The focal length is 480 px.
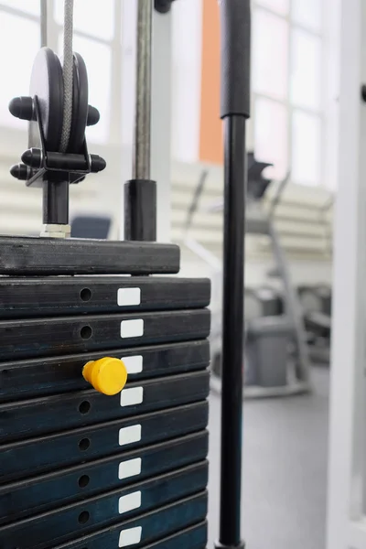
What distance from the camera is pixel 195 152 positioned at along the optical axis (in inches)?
149

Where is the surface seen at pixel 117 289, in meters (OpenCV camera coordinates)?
(-0.07, 0.02, 0.48)

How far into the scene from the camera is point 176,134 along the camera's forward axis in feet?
12.1

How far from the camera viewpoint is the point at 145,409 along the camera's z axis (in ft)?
1.67

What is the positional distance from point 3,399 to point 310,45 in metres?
5.40

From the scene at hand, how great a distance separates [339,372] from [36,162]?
0.60m

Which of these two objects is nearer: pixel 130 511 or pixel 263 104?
pixel 130 511

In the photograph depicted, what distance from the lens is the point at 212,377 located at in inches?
104

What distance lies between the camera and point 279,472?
1522 mm

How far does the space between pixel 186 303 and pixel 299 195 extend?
417 centimetres

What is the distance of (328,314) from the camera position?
161 inches

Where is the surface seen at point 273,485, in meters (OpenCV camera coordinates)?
(0.27, 0.63, 1.42)

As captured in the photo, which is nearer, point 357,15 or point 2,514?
point 2,514

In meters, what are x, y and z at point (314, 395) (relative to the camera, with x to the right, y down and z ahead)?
(0.71, 0.65, 2.56)

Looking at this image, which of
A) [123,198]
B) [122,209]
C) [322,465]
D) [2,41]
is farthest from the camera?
[2,41]

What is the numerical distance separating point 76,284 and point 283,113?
14.8ft

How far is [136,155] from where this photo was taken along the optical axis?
0.60m

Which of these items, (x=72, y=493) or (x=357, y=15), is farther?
(x=357, y=15)

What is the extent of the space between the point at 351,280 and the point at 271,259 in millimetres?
3437

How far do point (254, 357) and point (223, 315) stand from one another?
2091 mm

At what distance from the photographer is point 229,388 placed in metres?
0.56

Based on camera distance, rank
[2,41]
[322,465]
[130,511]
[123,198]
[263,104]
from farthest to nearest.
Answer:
1. [263,104]
2. [2,41]
3. [322,465]
4. [123,198]
5. [130,511]

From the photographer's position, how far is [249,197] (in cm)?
261
